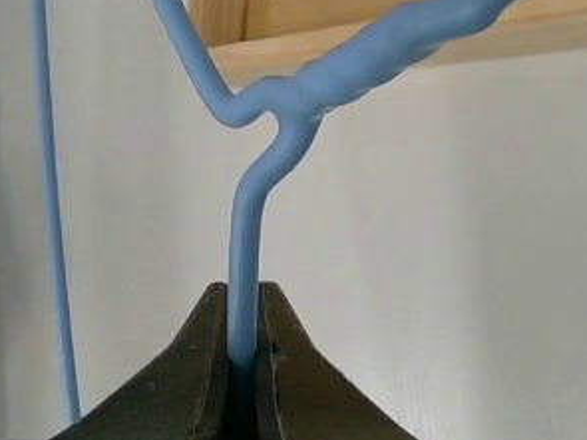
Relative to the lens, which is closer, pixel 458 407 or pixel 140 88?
pixel 458 407

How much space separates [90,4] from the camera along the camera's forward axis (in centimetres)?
72.9

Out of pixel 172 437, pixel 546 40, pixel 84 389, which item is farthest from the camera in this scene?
pixel 84 389

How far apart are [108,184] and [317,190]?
22.5 centimetres

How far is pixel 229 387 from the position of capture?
0.097 m

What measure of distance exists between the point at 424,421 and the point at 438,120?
0.595 feet

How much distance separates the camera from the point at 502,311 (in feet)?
1.460

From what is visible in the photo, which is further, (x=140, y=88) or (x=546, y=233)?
(x=140, y=88)

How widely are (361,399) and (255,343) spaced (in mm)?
22

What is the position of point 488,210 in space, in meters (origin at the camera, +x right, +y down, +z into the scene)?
(0.113, -0.006, 0.458)

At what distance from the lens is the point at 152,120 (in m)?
0.650

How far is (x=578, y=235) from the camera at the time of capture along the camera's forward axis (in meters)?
0.425

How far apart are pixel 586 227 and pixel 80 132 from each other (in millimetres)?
462

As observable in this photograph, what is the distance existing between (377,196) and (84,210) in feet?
0.994

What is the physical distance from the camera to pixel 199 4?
56.1 cm

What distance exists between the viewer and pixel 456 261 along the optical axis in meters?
0.466

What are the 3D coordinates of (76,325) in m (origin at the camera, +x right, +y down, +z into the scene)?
(-0.188, 0.091, 0.674)

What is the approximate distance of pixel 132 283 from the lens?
2.091ft

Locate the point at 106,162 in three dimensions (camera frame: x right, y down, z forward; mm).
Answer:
(-165, -51, 680)

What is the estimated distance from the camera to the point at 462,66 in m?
0.481

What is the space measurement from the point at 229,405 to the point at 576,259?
0.366 metres

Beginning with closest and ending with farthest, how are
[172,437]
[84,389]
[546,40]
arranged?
[172,437] → [546,40] → [84,389]

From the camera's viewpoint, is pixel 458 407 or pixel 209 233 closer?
pixel 458 407
